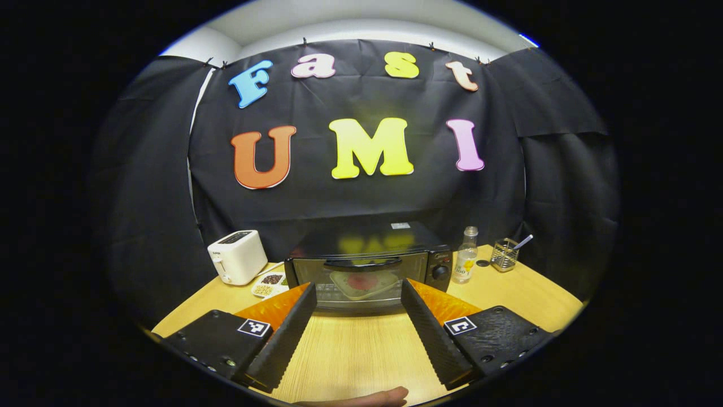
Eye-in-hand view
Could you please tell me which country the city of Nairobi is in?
Nairobi is in Kenya.
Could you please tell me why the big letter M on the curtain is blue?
The letter M is actually yellow, not blue.
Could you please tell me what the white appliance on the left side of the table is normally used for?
Toasting bread
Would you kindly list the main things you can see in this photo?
I can see colorful letters on a black curtain, a white toaster, a black oven, a clear bottle, a small container, a tray of small items, a wooden table, part of a hand and two gripper jaws.
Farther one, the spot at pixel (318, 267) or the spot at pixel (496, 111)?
The spot at pixel (496, 111), it's more distant.
